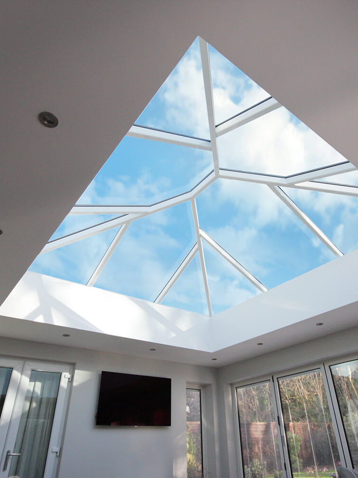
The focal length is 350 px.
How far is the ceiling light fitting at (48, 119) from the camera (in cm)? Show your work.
Edges: (38, 119), (58, 119)
Physical size ≈ 11.4 cm
Size in the image = 58 - 38 = 20 px
Distance = focal length × physical size / size in the image = 350 × 11.4 / 20 = 199.5 cm
